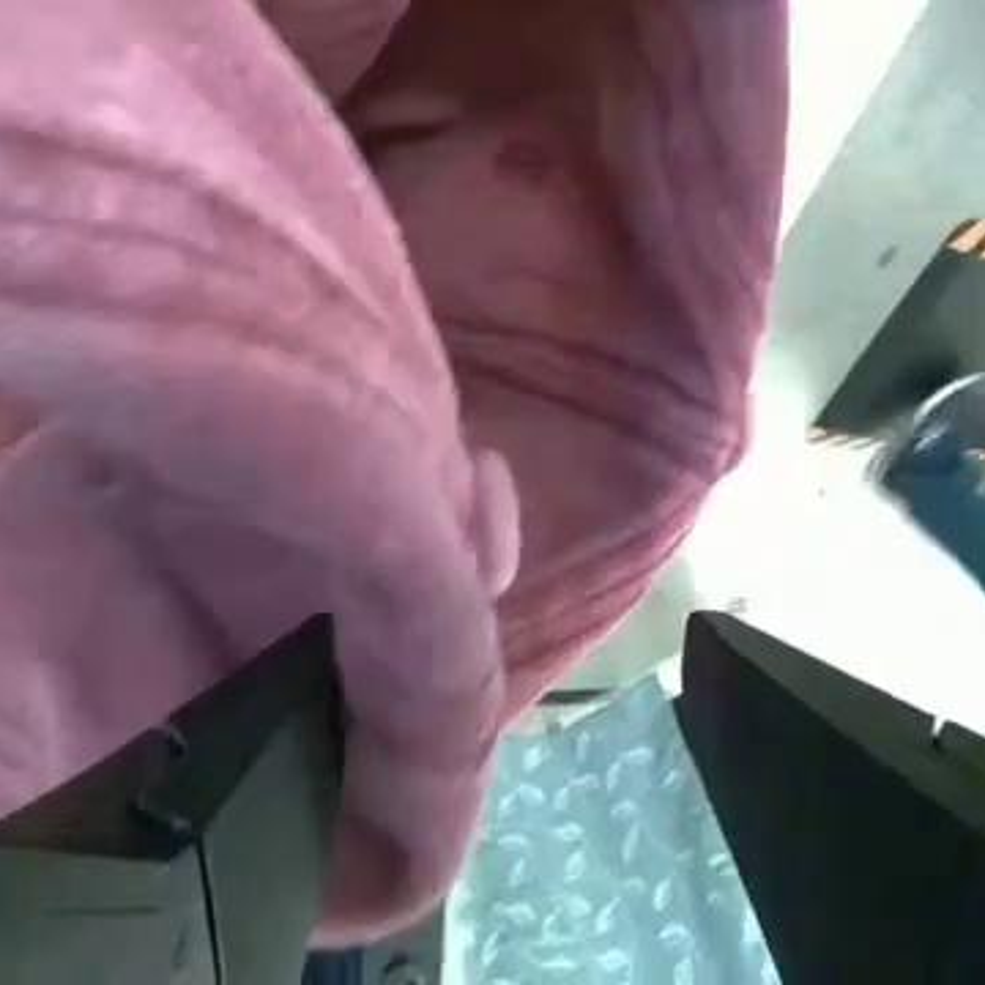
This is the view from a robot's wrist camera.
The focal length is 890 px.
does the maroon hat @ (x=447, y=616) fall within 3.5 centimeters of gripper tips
Yes

